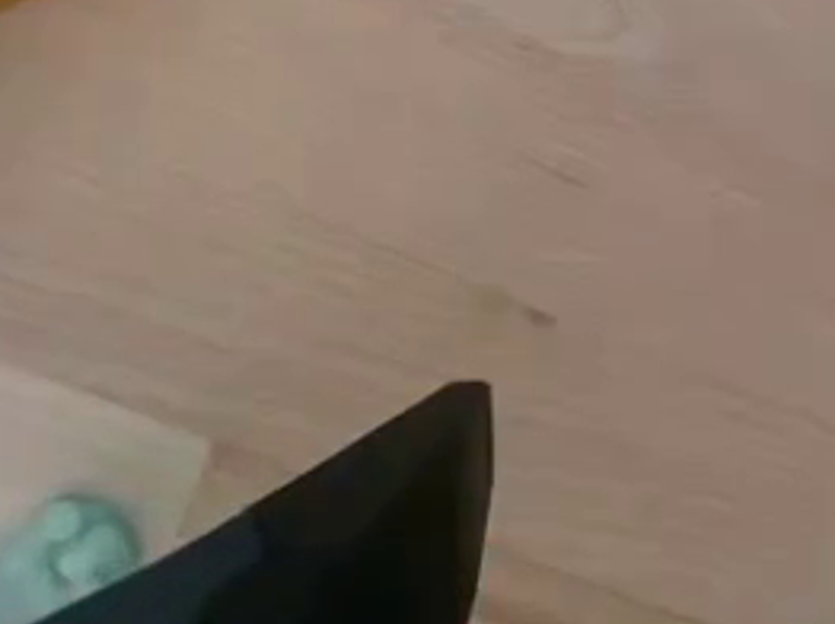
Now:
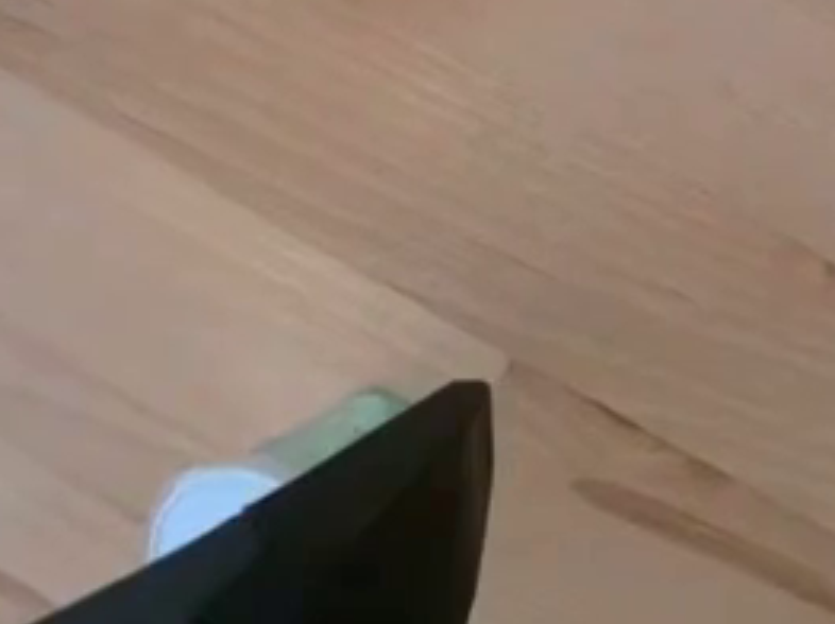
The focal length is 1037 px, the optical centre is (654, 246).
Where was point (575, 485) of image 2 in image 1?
hidden
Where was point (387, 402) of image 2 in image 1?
[83, 506]
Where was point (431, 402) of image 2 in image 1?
on the gripper
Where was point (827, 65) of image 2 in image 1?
[509, 113]
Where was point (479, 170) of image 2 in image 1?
[155, 252]
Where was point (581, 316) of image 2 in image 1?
[284, 392]
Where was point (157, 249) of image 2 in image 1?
out of view
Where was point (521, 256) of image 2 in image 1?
[211, 337]
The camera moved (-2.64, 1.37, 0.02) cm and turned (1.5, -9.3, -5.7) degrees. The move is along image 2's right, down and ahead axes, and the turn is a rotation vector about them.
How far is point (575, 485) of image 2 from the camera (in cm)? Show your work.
Same point in image 1: hidden, so can't triangulate
Depth by eye ≈ 20.8 cm
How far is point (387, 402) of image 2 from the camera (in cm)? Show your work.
Same point in image 1: (83, 506)
Lens distortion: small
Without the rotation = (83, 506) rotated by (-1.5, 9.3, 5.7) degrees = (261, 469)
Shift in x = 261 − 387 = -126 px
Pixels from centre = 261 − 654 = -393 px
Depth = (focal length × move right − pixels from centre × move ahead) / shift = (1037 × (-2.64) − (-393) × 0.02) / (-126) = (-2737.68 − (-7.86)) / (-126) = -2729.82 / (-126) = 21.7 cm
